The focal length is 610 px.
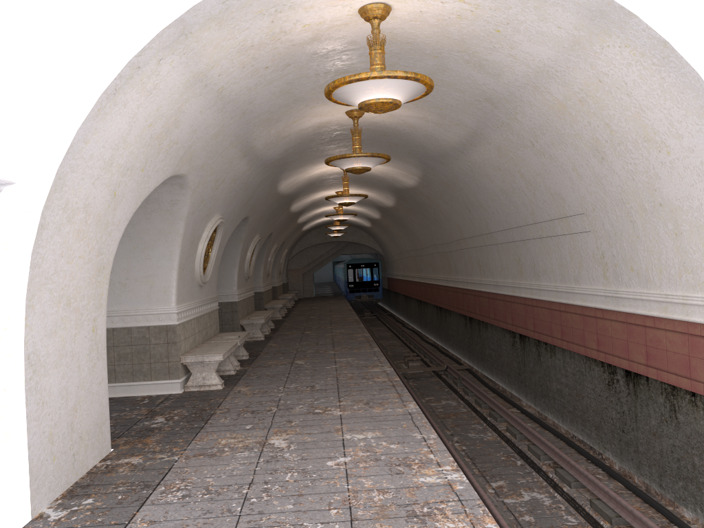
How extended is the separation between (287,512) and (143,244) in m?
5.32

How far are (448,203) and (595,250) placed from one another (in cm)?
620

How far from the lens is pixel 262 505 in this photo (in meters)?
4.32

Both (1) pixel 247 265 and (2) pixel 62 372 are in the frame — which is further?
(1) pixel 247 265

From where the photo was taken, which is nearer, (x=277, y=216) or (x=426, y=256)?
(x=277, y=216)

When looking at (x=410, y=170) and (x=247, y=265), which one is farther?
(x=247, y=265)

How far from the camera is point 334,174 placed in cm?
1528

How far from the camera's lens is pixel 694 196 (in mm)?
5385

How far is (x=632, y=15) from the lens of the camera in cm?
453

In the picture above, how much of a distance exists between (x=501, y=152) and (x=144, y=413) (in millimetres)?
5963

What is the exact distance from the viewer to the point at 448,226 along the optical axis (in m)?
15.1

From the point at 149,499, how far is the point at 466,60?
207 inches

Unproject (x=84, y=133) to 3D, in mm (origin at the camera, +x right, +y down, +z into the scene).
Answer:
(-1944, -953, 4438)

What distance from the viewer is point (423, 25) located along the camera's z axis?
19.6 ft

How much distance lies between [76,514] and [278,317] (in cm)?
1643

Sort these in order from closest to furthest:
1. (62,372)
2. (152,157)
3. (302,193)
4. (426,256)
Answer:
(62,372), (152,157), (302,193), (426,256)

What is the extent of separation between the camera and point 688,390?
6077mm

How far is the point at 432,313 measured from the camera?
68.1 ft

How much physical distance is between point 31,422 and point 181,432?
7.41 feet

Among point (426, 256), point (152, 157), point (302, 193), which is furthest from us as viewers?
point (426, 256)

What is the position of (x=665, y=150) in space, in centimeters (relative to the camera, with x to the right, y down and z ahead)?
(281, -101, 546)

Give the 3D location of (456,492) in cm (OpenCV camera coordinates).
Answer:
(75, 164, 438)

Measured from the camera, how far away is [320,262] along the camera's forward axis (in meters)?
35.7
